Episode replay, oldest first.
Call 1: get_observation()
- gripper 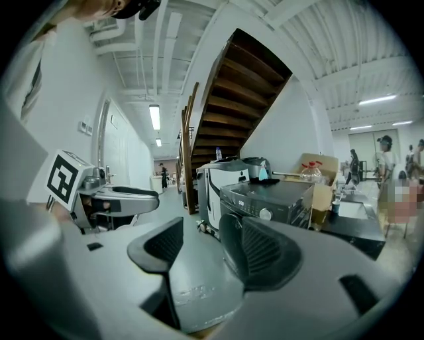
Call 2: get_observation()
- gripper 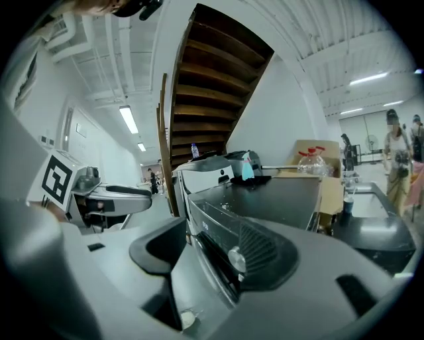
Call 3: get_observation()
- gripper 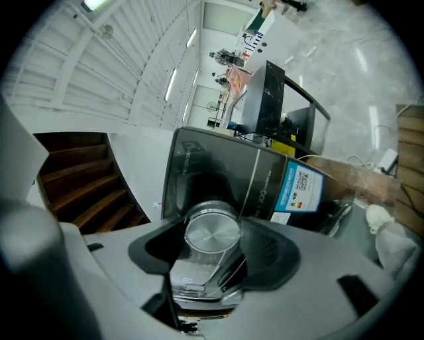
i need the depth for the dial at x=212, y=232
About 0.09 metres from the camera.
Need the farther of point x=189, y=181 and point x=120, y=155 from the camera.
My answer is point x=120, y=155.
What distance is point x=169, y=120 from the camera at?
4.10 metres, roughly.
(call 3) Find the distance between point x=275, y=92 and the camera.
About 0.44 metres from the camera.
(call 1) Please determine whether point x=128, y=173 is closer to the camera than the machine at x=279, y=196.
No.
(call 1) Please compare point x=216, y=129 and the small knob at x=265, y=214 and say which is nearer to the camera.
The small knob at x=265, y=214 is closest.
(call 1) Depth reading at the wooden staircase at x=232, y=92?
Estimated at 1.25 metres.
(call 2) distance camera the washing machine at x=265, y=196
About 0.37 metres.
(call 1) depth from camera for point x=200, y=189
That's 1.43 metres.
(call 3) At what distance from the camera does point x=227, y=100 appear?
I'd say 5.29 metres.
